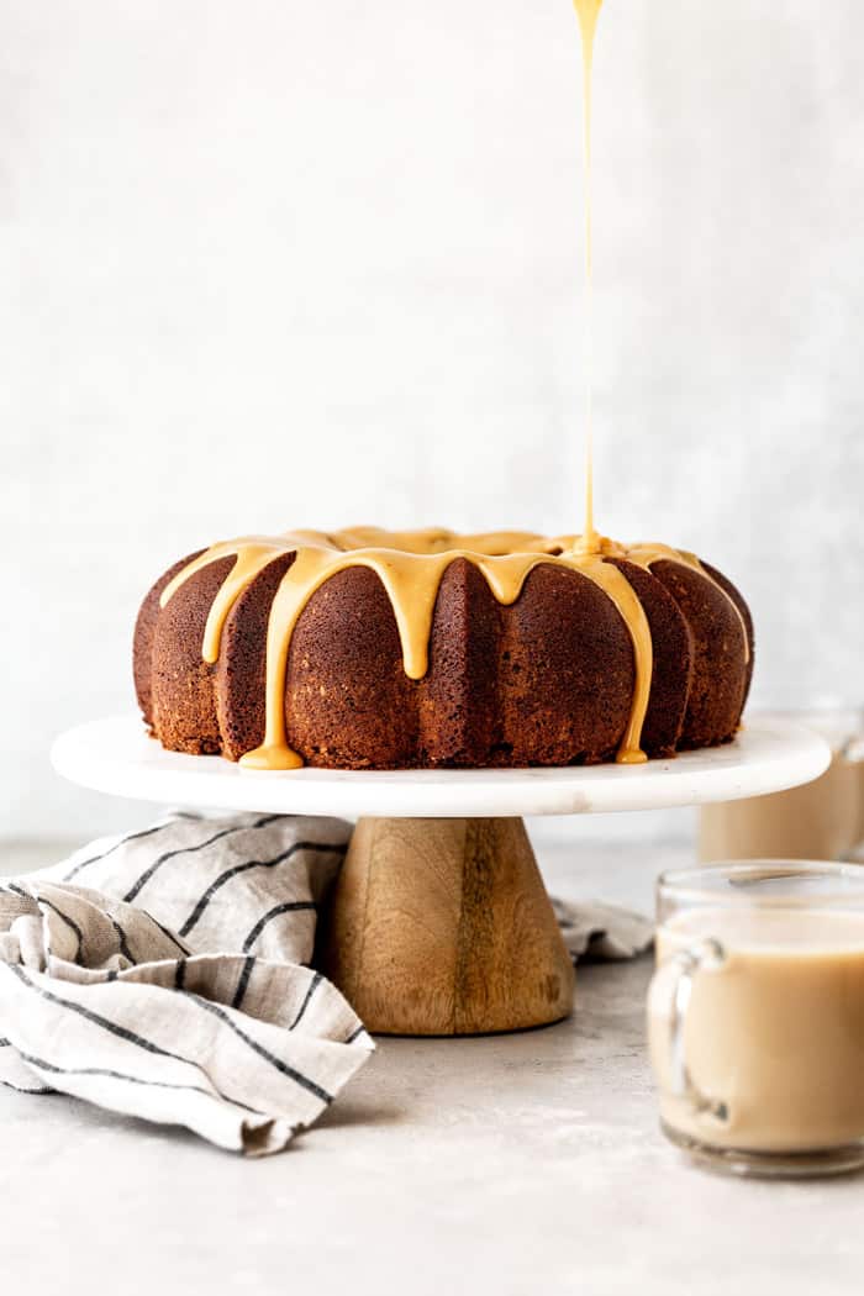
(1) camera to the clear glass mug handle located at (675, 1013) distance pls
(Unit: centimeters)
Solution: approx. 90.5 centimeters
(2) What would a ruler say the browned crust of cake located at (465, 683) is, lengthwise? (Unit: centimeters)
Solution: approx. 25.0 centimeters
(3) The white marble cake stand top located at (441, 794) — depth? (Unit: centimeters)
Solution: approx. 99.5 centimeters
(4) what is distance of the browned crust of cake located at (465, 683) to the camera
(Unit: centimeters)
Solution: approx. 105.6 centimeters
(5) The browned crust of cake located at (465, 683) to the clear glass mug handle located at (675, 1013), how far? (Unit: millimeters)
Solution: approx. 201 millimeters
